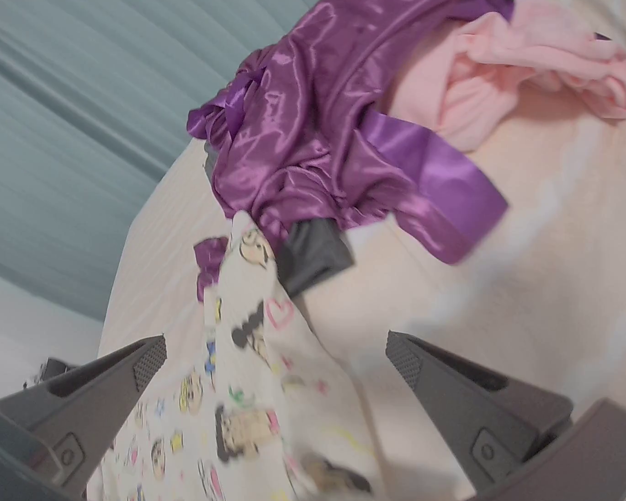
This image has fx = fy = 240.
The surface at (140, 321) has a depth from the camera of 368 mm.
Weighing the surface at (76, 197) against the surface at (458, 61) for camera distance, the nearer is the surface at (458, 61).
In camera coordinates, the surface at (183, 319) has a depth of 271 mm.
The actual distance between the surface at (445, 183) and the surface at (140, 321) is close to 497 mm.
